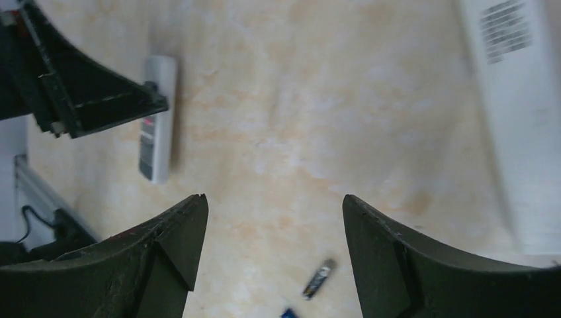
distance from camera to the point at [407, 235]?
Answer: About 3.6 inches.
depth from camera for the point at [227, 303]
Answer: About 12.5 inches.
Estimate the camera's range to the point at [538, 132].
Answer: About 5.4 inches.
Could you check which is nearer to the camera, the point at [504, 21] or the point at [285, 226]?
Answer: The point at [504, 21].
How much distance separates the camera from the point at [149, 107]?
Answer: About 10.7 inches.
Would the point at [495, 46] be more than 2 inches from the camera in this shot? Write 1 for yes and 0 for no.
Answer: 1
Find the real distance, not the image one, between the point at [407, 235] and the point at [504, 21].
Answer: About 4.8 inches.
